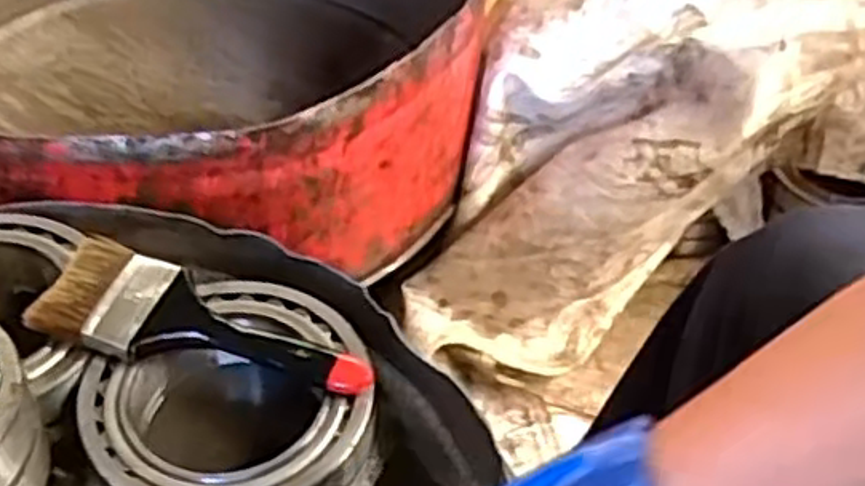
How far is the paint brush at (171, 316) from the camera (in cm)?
56.7
